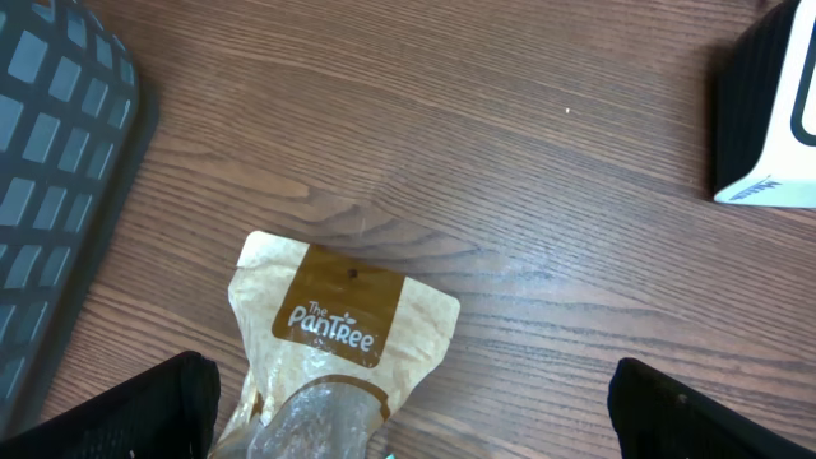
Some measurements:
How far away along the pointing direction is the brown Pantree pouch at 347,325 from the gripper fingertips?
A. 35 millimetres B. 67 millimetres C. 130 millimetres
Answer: C
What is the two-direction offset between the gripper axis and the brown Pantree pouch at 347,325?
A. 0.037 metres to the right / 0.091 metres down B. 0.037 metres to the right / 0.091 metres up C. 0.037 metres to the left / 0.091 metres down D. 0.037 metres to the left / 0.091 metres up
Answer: C
